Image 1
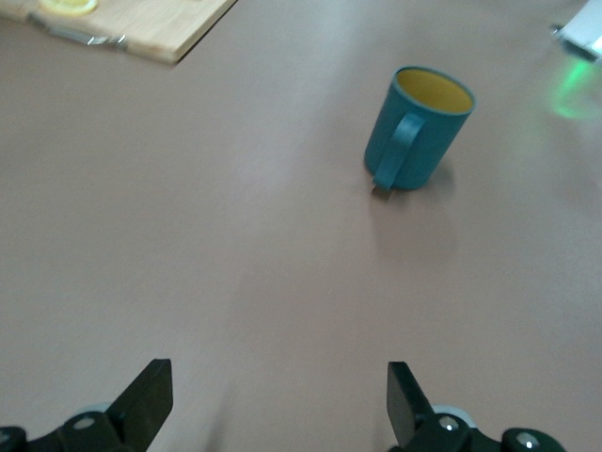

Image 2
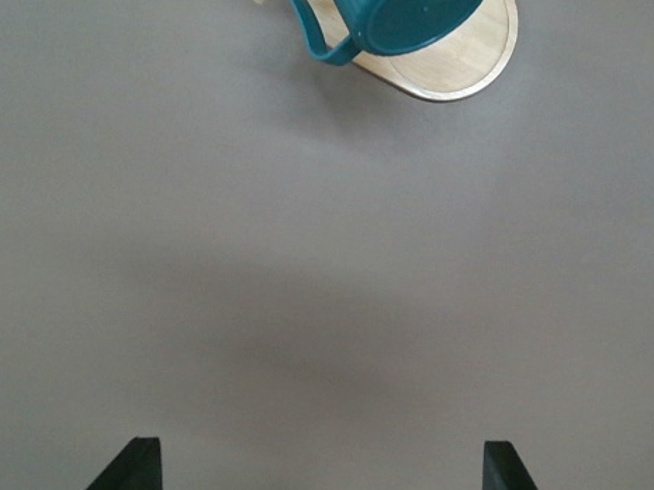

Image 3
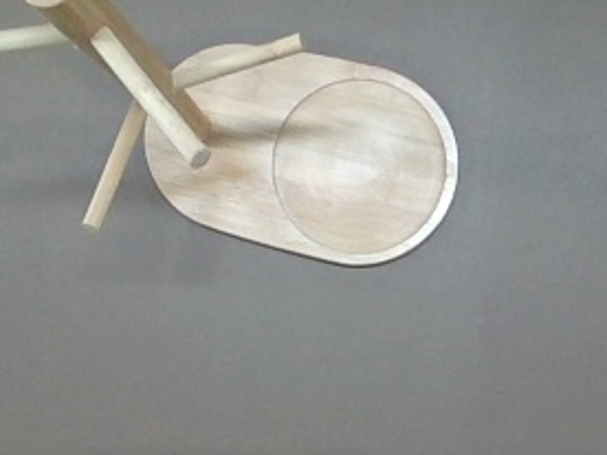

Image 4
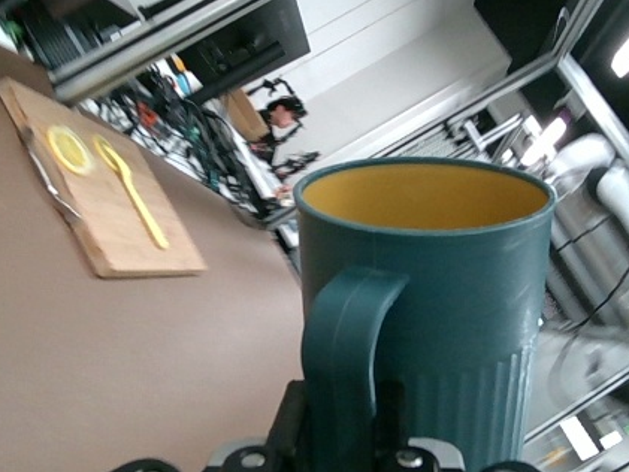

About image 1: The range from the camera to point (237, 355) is 23.6 centimeters.
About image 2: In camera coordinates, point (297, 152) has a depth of 51.9 centimeters.
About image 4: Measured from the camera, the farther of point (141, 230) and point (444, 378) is point (141, 230).
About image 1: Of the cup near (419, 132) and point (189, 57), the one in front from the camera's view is the cup near (419, 132).
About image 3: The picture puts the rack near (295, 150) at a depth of 59.7 centimeters.
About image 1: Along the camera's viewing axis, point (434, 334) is 27.4 centimeters out.
